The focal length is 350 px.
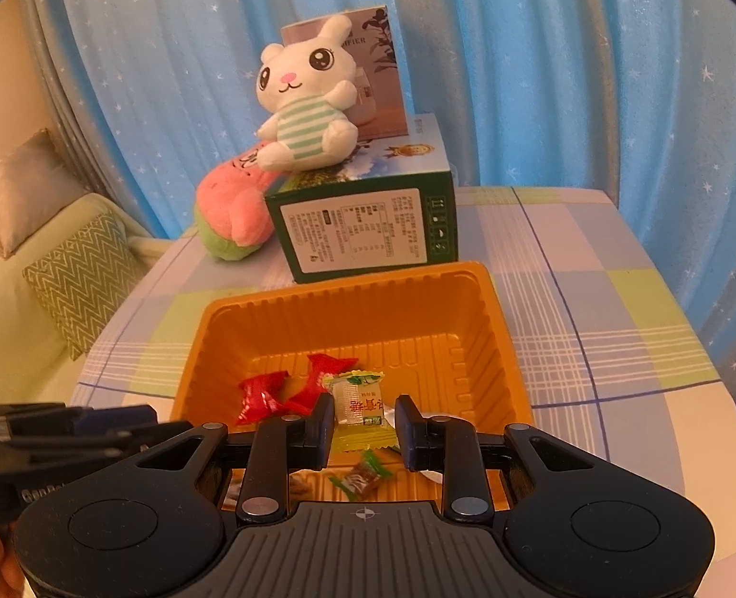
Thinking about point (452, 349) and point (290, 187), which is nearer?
point (452, 349)

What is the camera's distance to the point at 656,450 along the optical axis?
8.07 inches

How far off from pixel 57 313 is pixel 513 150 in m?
1.353

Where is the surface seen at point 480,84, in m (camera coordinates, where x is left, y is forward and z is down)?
(-0.192, 0.511, -0.369)

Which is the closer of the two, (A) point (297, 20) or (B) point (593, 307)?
(B) point (593, 307)

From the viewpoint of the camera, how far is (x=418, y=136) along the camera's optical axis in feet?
1.400

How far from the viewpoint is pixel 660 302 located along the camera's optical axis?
31.0cm

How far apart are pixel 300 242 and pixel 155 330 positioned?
245mm

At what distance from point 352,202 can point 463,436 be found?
0.315 m

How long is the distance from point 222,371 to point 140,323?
248mm

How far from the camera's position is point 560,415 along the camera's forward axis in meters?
0.257

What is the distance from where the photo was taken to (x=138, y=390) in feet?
1.193

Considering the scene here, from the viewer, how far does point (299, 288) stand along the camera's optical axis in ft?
1.071

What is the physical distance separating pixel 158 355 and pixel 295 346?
20.2 centimetres

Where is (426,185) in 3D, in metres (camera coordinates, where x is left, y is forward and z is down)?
(-0.059, 0.342, -0.114)

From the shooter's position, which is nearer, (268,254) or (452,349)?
(452,349)

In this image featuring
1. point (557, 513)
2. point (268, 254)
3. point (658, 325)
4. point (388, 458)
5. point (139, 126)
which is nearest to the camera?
point (557, 513)

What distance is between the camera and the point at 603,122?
0.422m

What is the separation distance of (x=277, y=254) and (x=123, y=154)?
1006 mm

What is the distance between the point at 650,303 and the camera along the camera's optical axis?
31.3 centimetres

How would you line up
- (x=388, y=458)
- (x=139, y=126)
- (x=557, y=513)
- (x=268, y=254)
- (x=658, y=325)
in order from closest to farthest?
1. (x=557, y=513)
2. (x=388, y=458)
3. (x=658, y=325)
4. (x=268, y=254)
5. (x=139, y=126)

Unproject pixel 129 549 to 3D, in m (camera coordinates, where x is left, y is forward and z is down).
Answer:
(0.038, 0.036, 0.039)

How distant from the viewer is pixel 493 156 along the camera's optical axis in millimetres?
614
